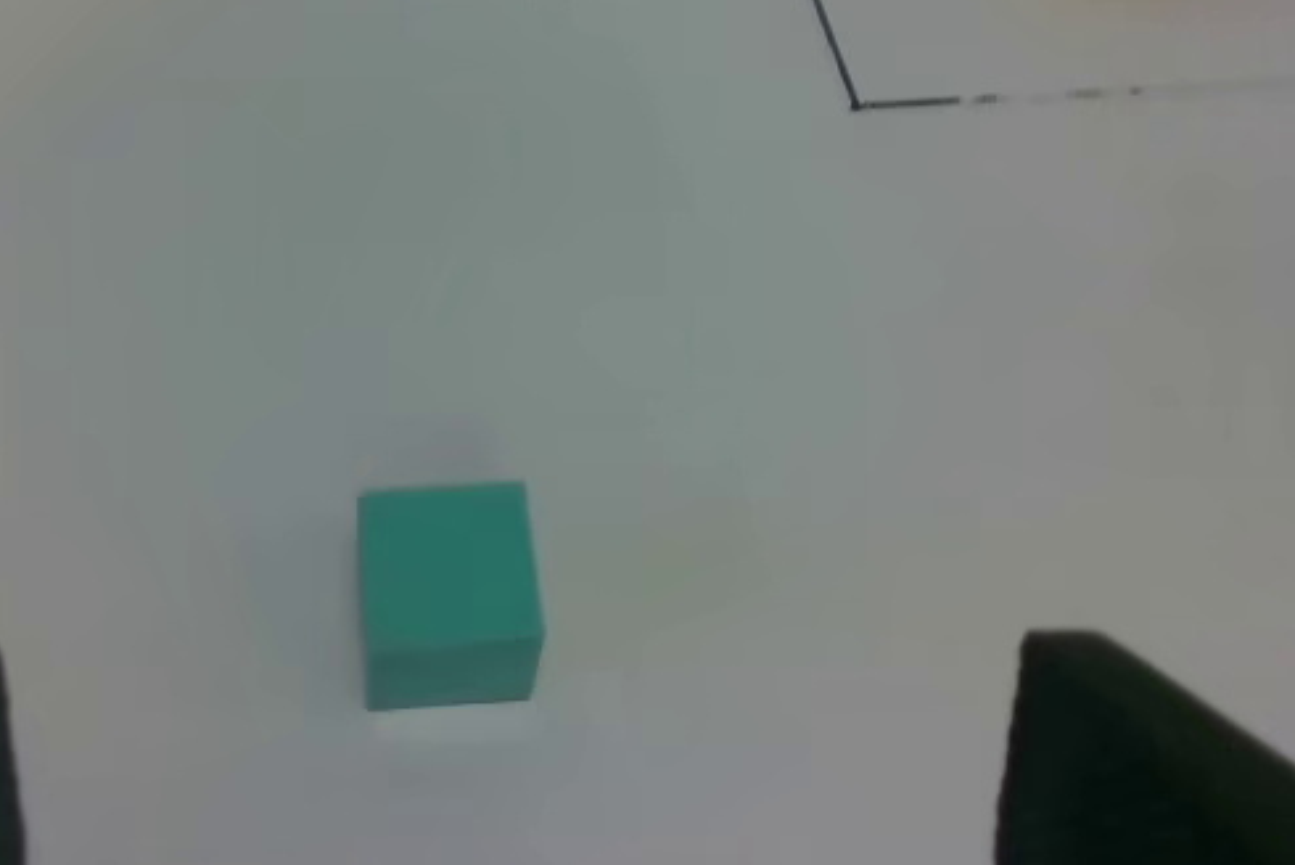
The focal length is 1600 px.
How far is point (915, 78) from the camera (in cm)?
50.4
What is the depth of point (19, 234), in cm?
45.3
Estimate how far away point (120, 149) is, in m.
0.47
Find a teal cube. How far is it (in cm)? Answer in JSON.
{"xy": [453, 609], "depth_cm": 35.0}
